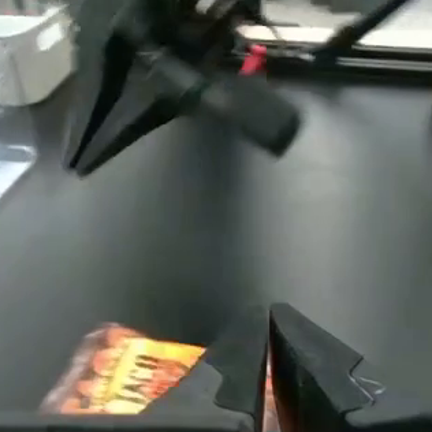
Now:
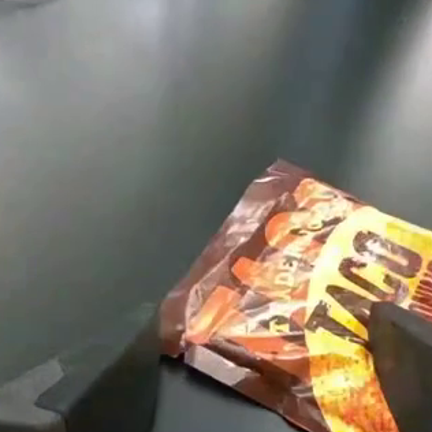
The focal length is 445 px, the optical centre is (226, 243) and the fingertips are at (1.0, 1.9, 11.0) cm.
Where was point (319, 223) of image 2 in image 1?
[117, 354]
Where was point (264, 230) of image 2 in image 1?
[91, 363]
